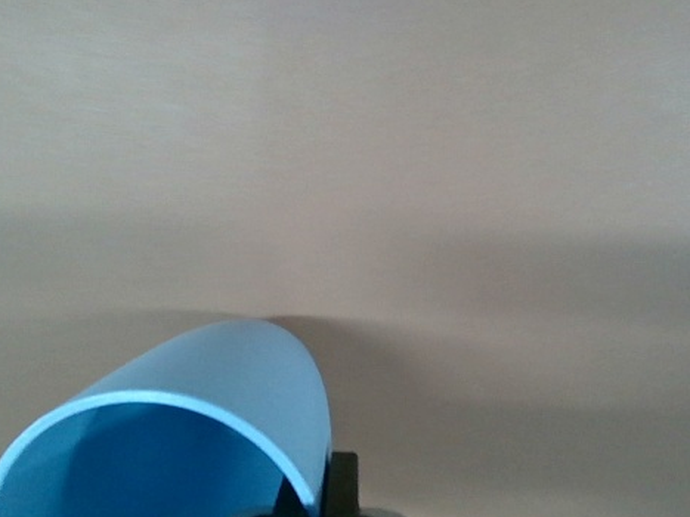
- please estimate depth for the point at [535, 24]
A) 328 mm
B) 209 mm
C) 513 mm
- B
- Need depth of the point at [312, 99] from the camera.
A) 328 mm
B) 222 mm
- B
- How far is the point at [436, 445] from me, looking through this camera?
A) 138 mm
B) 418 mm
C) 727 mm
D) 240 mm
- D
- How much distance separates the camera from the point at [616, 127]?
A) 212 mm
B) 309 mm
- A
- I'd like the distance from the camera to the point at [529, 285].
A) 225 mm
B) 109 mm
C) 464 mm
- A
- Check whether the distance from the camera to the point at [135, 223] exceeds 400 mm.
A) No
B) Yes
- A
- What depth does the camera see the point at [62, 316] at?
A) 595 mm
B) 161 mm
C) 385 mm
D) 249 mm
- D
